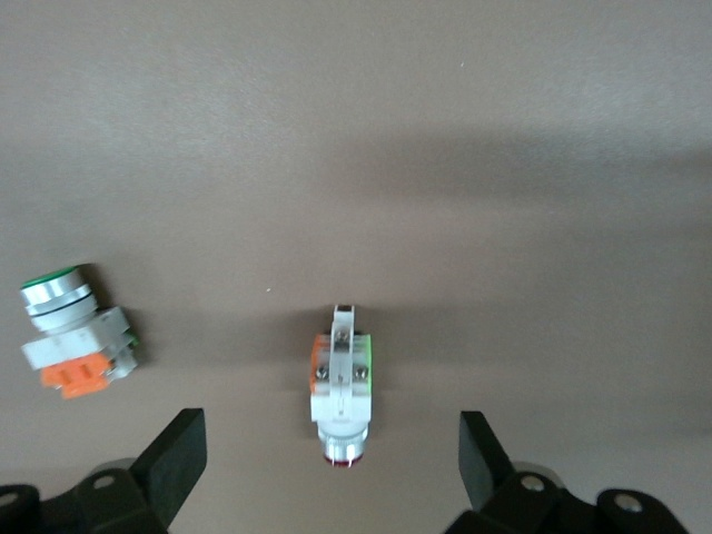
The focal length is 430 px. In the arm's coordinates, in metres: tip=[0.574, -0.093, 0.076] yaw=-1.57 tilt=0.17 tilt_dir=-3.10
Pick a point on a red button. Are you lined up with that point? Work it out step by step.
Red button: at (342, 384)
Spot straight below the gripper: (337, 377)
Error right in the image ≈ 0.002 m
Error up in the image ≈ -0.003 m
Image right, in the arm's axes = (cos(yaw), sin(yaw)) = (cos(-1.57), sin(-1.57)) = (0.001, -1.000)
Image up, in the arm's axes = (-sin(yaw), cos(yaw)) = (1.000, 0.001)
Move = error right · image right + error up · image up = 0.002 · (0.001, -1.000) + (-0.003) · (1.000, 0.001) = (-0.003, -0.002) m
Target = tip + move = (0.574, -0.093) + (-0.003, -0.002) = (0.571, -0.095) m
Distance to move = √((-0.003)² + (-0.002)²) = 0.004 m
Lined up (within 0.02 m)? 0.004 < 0.02, so yes
